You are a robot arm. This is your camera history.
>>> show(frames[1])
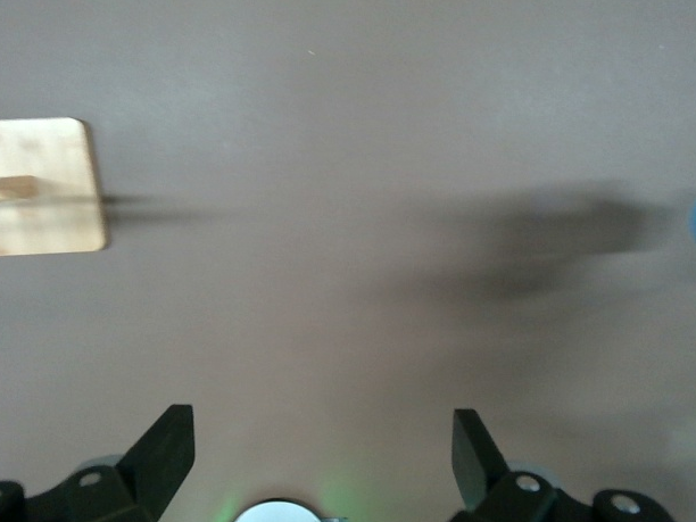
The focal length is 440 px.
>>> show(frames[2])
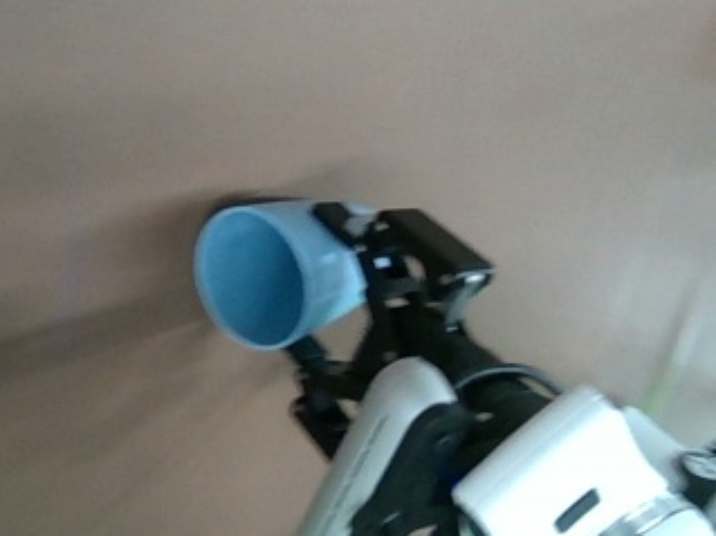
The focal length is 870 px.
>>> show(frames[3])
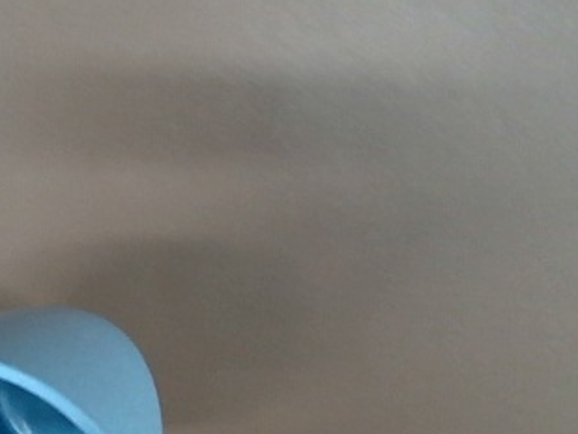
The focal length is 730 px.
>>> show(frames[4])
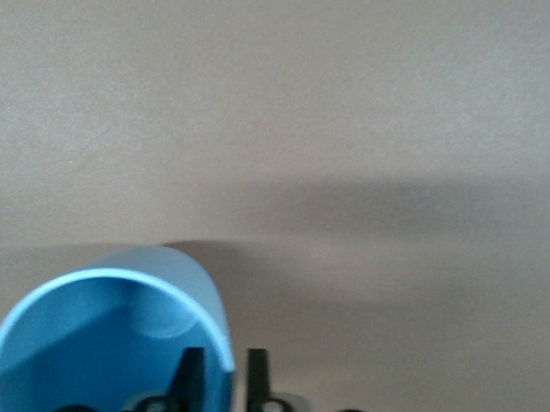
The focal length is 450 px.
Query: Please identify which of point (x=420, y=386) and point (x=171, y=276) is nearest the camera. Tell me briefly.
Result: Point (x=171, y=276) is closest.
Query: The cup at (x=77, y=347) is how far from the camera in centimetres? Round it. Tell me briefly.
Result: It's roughly 18 cm from the lens.
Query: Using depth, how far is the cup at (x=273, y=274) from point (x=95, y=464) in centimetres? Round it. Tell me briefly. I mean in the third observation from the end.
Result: Straight line: 16 cm.
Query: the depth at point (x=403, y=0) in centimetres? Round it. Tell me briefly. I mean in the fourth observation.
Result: 24 cm from the camera.
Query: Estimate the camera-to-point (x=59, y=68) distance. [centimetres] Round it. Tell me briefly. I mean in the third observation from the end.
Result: About 38 cm.
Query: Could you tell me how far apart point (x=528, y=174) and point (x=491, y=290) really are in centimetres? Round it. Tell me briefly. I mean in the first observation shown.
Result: It's about 16 cm.
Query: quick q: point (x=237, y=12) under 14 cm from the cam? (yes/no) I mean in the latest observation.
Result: no
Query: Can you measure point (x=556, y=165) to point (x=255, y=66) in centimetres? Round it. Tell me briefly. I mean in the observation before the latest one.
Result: approx 15 cm
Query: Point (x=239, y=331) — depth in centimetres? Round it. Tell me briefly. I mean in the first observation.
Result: The camera is 60 cm from point (x=239, y=331).
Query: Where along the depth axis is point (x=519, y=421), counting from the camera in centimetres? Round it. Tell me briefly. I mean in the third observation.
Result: About 38 cm from the camera.
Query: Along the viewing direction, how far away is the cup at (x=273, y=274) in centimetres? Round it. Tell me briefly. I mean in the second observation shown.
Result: The camera is 49 cm from the cup at (x=273, y=274).
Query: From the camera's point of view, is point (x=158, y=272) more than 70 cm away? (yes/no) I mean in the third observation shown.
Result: no
